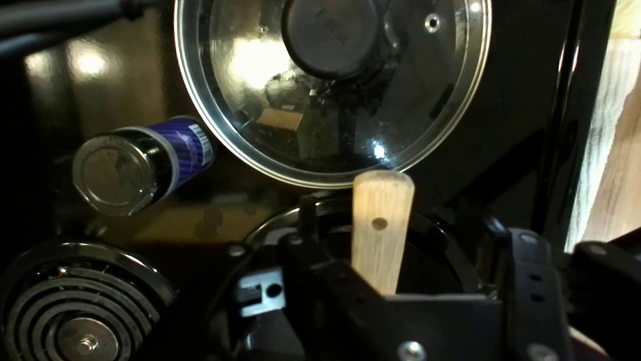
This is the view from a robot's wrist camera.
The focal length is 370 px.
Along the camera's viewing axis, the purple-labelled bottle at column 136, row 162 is 19 cm out.
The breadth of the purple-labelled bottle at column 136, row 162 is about 4 cm.
